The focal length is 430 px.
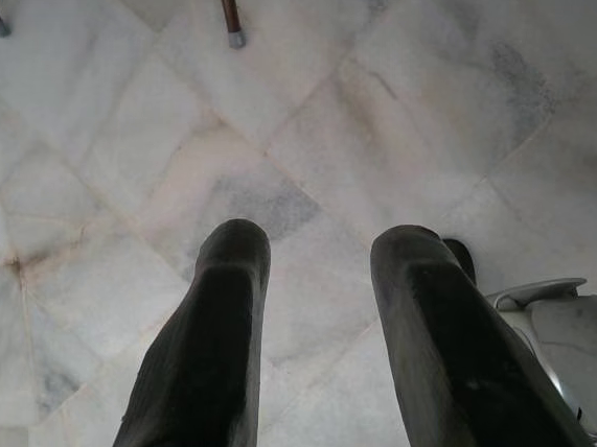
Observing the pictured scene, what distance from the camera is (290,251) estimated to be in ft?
2.179

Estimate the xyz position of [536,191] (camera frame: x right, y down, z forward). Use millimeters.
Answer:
(329, -44, 598)

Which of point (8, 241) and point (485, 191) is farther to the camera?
point (8, 241)

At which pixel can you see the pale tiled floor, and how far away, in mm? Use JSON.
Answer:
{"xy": [319, 110], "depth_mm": 646}

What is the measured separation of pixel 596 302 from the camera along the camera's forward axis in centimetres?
26.9

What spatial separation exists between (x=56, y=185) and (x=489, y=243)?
2.340ft

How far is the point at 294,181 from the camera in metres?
0.657

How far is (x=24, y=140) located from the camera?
75.5 centimetres

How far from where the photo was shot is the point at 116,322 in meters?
0.729

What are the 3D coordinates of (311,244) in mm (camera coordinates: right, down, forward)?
(19, 33, 657)

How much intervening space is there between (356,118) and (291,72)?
0.122 metres

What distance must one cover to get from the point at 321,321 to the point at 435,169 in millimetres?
282

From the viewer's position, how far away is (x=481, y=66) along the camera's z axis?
60.5 centimetres

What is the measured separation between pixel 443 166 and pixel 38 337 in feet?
2.467

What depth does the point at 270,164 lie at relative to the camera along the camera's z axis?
662 mm

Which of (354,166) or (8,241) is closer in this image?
(354,166)

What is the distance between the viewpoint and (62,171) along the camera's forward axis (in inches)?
29.12

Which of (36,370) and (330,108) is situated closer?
(330,108)
